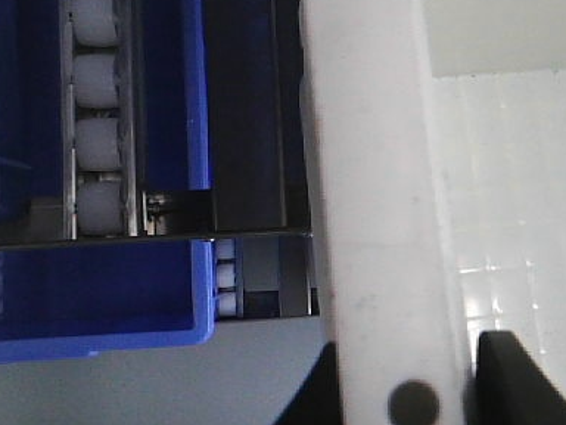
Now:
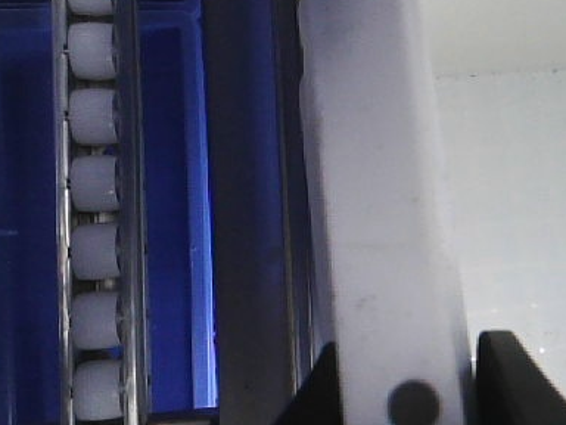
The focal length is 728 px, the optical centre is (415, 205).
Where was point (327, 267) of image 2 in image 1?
moved
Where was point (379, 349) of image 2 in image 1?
moved
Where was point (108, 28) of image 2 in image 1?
out of view
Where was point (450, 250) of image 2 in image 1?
moved
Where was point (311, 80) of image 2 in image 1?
moved
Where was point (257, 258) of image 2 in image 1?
[244, 24]
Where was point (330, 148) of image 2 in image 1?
moved
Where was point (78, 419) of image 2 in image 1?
[81, 168]
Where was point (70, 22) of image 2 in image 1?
out of view
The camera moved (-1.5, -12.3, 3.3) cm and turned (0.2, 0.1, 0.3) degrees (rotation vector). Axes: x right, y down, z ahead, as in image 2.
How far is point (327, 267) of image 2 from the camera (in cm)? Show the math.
Match in image 1: it moved, so can't triangulate
Estimated depth ~ 9.1 cm
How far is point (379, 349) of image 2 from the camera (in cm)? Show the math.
Match in image 1: it moved, so can't triangulate
Estimated depth ~ 8.9 cm
